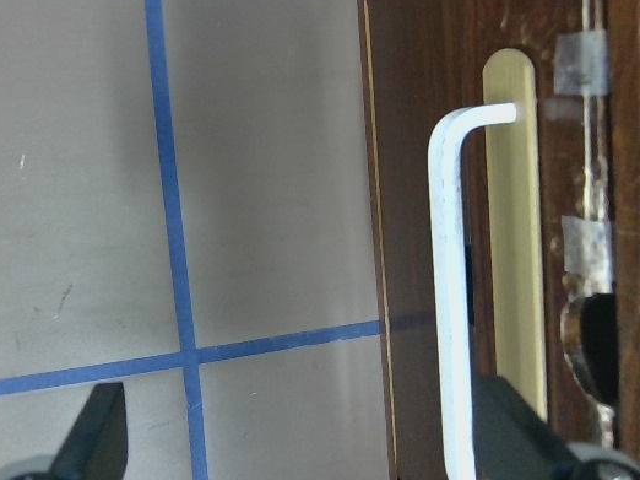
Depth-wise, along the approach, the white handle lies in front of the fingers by 6.2 cm.
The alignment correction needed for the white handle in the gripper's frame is 6.1 cm right and 7.0 cm up.
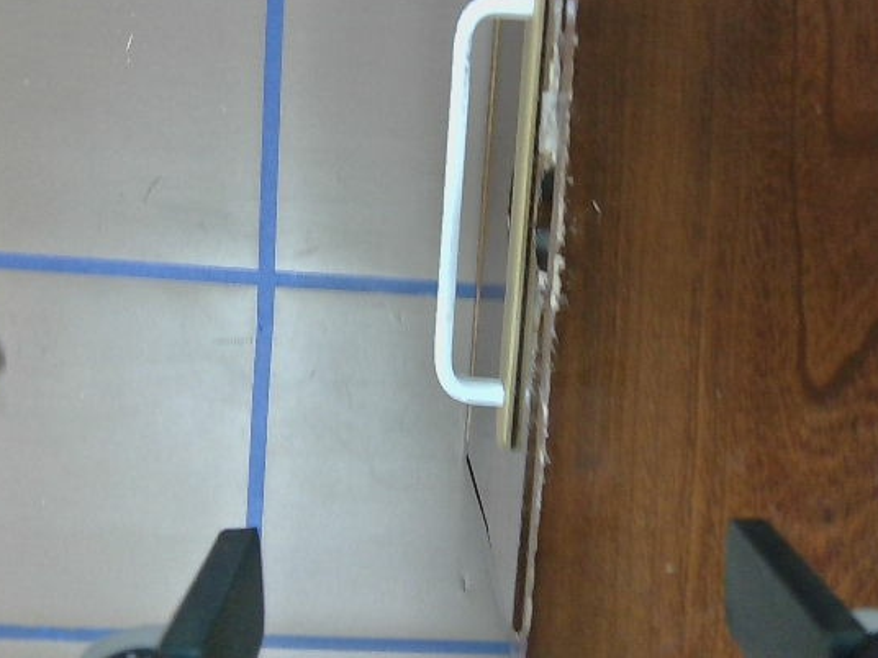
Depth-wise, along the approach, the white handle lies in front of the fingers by 16.0 cm.
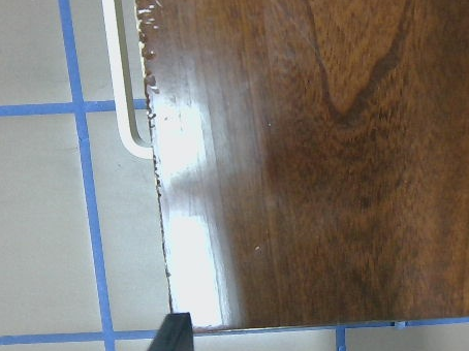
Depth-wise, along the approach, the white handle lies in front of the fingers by 14.7 cm.
